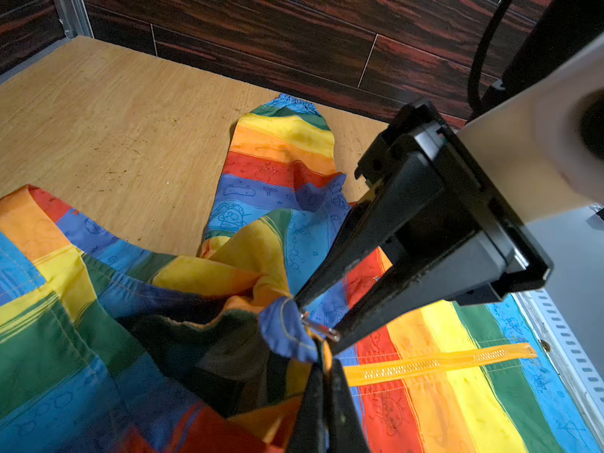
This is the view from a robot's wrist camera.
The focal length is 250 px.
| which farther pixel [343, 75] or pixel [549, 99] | pixel [343, 75] |
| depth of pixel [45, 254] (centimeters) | 21 |
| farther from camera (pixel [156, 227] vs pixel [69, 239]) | pixel [156, 227] |
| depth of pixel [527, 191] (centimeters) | 11 |
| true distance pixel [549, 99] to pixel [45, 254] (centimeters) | 31 |
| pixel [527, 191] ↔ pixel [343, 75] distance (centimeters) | 55 |
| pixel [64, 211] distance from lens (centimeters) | 23 |
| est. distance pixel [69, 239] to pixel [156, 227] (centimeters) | 8 |
